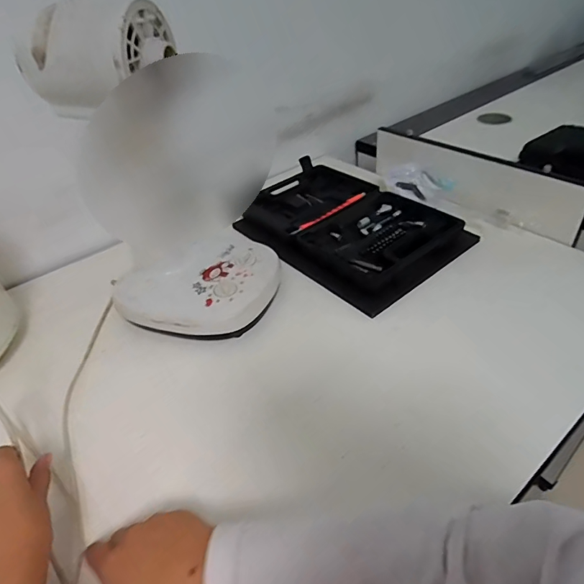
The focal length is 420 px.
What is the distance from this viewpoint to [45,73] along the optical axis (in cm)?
41.9

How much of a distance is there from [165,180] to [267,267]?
1.252 feet

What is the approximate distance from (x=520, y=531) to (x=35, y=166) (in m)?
0.778

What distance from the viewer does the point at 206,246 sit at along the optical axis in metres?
0.638

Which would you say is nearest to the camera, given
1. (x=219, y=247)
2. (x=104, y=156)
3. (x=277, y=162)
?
(x=219, y=247)

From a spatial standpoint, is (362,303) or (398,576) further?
(362,303)

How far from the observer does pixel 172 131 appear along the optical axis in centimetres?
82.9

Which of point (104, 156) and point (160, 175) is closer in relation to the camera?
point (104, 156)

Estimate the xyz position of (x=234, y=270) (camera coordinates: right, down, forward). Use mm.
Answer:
(-80, -30, 578)

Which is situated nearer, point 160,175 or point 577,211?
point 577,211

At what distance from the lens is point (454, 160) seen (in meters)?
0.691

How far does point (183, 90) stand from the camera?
0.828 metres

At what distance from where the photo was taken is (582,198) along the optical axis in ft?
1.910

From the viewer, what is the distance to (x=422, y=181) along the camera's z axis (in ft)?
2.373

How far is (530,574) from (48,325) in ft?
1.985

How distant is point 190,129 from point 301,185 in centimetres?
26.2

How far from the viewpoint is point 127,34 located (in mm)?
391

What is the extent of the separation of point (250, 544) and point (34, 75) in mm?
470

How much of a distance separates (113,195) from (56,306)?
0.816ft

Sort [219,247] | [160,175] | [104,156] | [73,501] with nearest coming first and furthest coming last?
1. [73,501]
2. [219,247]
3. [104,156]
4. [160,175]

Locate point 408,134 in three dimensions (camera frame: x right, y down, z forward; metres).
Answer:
(0.215, -0.291, 0.772)

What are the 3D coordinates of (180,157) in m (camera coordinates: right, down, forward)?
(-0.225, -0.273, 0.854)

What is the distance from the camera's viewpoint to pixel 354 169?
2.957 feet
